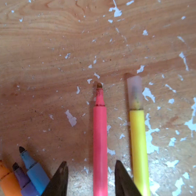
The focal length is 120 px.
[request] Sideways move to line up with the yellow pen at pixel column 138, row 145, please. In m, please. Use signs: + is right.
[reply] 0.054
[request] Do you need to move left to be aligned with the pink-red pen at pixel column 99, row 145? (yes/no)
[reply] no
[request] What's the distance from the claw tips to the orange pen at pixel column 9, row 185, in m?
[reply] 0.100
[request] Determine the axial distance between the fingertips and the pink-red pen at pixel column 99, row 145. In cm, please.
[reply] 3.3
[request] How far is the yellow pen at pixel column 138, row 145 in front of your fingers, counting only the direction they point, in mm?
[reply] 30
